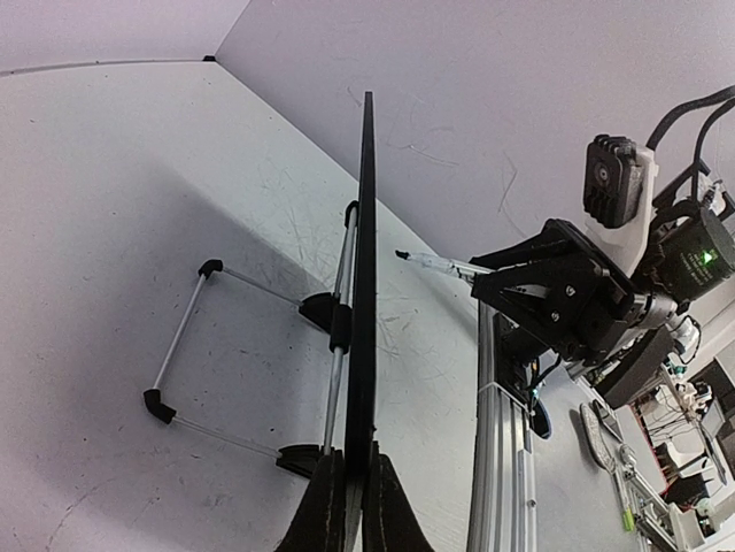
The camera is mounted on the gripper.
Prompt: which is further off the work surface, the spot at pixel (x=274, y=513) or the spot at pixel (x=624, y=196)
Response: spot at pixel (x=624, y=196)

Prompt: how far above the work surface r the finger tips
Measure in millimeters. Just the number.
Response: 170

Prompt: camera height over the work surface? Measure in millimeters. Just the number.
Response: 248

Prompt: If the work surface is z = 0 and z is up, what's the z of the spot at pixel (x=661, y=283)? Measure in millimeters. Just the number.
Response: 267

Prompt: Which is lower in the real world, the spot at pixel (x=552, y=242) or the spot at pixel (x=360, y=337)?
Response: spot at pixel (x=360, y=337)

